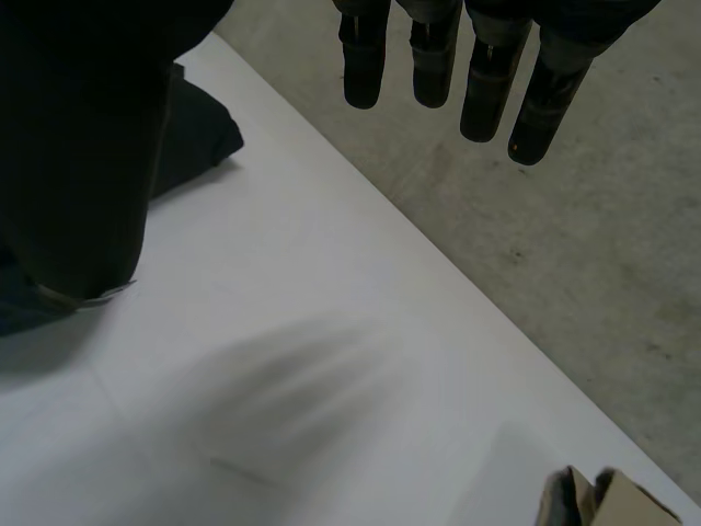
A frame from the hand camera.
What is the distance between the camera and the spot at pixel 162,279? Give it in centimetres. I'd say 28.9 centimetres.
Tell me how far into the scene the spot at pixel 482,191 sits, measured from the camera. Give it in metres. Approximately 0.643 metres.
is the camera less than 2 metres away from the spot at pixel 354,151 yes
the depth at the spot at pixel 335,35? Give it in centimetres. The depth is 75.2 centimetres.
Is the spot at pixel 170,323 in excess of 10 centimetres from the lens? yes
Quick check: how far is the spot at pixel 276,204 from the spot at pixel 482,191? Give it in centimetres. roughly 33.1 centimetres
